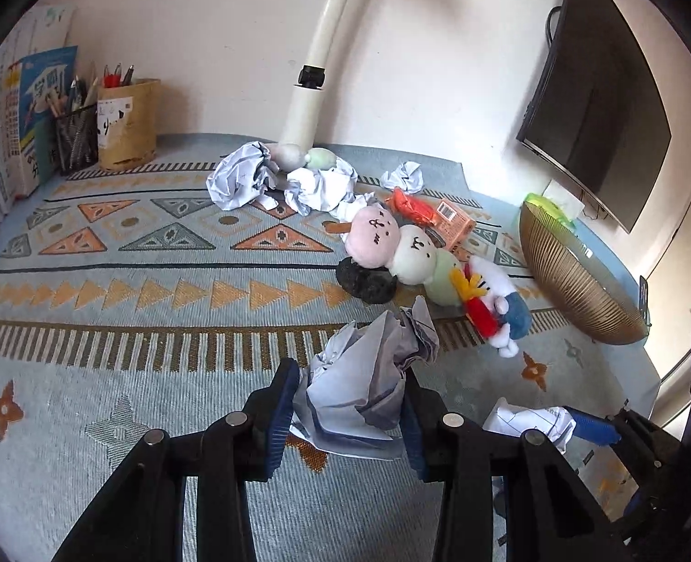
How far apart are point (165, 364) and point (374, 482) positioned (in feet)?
0.416

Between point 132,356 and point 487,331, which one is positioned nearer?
point 132,356

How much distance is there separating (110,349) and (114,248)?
0.335ft

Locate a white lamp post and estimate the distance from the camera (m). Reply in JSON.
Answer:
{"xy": [308, 101], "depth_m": 0.312}

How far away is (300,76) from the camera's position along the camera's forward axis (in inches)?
11.70

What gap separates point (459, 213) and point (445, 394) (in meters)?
0.172

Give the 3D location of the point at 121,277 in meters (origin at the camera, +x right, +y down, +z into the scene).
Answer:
(-0.162, -0.005, 0.158)

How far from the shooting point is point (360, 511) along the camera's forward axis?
0.101 metres

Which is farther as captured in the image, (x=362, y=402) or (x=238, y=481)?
(x=362, y=402)

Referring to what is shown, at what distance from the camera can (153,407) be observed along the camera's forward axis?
4.27 inches

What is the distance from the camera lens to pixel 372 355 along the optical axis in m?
0.094

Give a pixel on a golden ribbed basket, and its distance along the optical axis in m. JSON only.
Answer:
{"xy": [569, 280], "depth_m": 0.228}

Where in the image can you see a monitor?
(597, 101)

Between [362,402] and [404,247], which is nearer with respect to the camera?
[362,402]

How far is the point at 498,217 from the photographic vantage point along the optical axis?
0.478m

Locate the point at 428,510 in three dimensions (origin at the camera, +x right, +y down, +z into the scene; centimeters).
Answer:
(4.4, 11.7, 10.5)

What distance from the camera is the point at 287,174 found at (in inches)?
9.96

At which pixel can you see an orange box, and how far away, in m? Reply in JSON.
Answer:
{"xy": [455, 218], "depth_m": 0.259}

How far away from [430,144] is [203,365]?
51.7 centimetres

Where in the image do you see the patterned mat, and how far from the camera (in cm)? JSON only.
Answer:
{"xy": [160, 400], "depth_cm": 11.3}

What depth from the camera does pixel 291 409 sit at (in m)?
0.094

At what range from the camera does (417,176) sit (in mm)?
370

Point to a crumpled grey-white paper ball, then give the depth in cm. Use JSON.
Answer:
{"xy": [368, 377], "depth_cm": 9.0}
